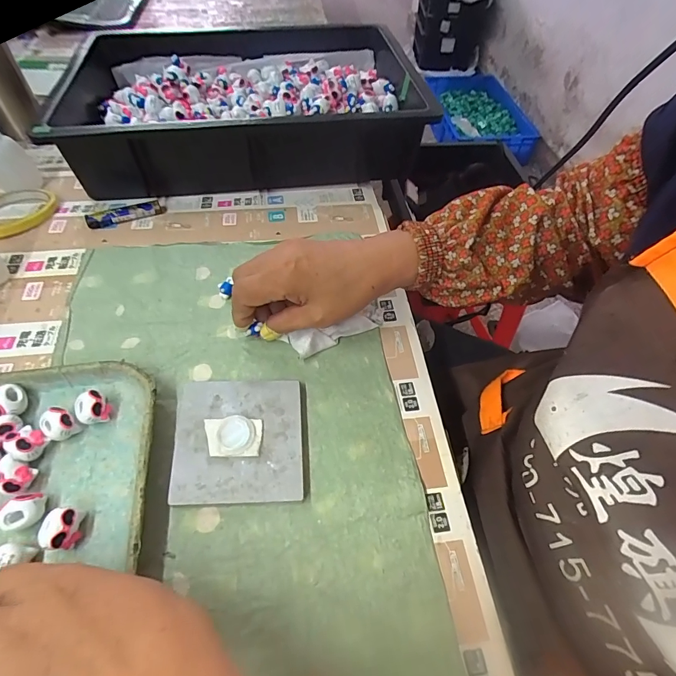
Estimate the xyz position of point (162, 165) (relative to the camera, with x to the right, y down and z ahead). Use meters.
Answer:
(-0.199, -0.195, 0.448)

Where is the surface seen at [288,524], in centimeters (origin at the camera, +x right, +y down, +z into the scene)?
(-3.6, 13.5, 28.8)

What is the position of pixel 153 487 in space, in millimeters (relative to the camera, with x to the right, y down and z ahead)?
(-138, 112, 296)

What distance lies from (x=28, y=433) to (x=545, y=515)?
1.222ft

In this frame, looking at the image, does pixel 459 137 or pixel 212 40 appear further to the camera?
pixel 459 137

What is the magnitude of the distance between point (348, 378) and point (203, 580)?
0.185 meters

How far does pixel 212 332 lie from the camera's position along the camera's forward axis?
374 millimetres

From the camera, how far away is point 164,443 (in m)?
0.318

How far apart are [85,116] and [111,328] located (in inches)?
13.76

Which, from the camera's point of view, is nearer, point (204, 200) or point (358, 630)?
point (358, 630)

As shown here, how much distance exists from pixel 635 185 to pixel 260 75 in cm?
50.9

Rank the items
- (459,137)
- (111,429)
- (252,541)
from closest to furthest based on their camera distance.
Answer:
(252,541), (111,429), (459,137)

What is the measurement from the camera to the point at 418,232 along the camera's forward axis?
0.331 metres

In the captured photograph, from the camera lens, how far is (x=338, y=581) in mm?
268

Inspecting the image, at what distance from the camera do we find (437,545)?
0.937 feet

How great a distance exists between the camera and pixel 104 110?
0.530 m

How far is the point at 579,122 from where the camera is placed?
1547 millimetres

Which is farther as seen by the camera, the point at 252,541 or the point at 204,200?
the point at 204,200

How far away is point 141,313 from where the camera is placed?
1.261ft

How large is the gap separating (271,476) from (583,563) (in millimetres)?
209

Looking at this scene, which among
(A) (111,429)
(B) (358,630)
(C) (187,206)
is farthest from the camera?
(C) (187,206)

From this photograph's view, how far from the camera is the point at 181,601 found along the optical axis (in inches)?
7.94

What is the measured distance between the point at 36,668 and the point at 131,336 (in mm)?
252
